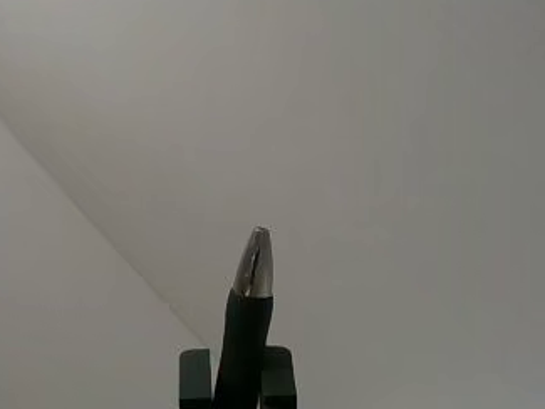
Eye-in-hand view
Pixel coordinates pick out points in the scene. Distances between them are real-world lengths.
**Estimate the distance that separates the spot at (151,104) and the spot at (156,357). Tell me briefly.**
Best guess: 41.3 cm.

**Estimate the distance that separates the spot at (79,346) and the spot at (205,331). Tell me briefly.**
Best guess: 15.4 cm.

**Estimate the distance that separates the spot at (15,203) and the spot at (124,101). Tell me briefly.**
Best guess: 29.1 cm.

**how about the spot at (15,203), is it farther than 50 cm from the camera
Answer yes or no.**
yes

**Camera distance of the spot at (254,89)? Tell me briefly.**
Looks like 43.4 cm.

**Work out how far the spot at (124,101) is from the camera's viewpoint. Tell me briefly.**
Maybe 55.8 cm.

